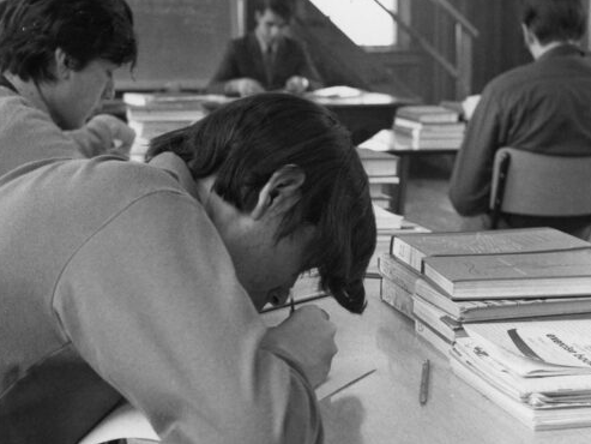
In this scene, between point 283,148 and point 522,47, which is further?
point 522,47

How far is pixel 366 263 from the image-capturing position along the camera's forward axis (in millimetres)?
1115

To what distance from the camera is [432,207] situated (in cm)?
658

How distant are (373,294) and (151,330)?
746mm

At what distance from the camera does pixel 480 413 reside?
1.05m

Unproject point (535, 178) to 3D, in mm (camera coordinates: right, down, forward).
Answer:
(678, -124, 3004)

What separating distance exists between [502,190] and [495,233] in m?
1.52

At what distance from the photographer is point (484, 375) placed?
110 cm

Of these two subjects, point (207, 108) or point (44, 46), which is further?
point (207, 108)

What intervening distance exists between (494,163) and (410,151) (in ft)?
1.33

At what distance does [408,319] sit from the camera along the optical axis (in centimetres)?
142

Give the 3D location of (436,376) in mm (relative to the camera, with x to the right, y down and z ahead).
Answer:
(155, 169, 1171)

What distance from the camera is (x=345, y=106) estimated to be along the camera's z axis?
11.9ft

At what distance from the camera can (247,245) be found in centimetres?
105

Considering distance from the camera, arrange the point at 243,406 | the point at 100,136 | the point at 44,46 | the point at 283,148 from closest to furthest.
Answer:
1. the point at 243,406
2. the point at 283,148
3. the point at 44,46
4. the point at 100,136

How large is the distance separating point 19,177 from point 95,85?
116 cm

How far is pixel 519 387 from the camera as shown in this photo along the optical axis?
102 centimetres

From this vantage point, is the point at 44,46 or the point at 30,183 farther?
the point at 44,46

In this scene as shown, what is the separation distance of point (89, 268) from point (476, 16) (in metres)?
8.12

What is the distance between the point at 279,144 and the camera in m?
1.00

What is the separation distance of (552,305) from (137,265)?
24.6 inches

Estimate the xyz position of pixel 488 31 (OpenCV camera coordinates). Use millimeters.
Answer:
(1584, -1559, 8698)

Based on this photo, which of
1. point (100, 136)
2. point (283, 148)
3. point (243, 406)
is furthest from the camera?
point (100, 136)
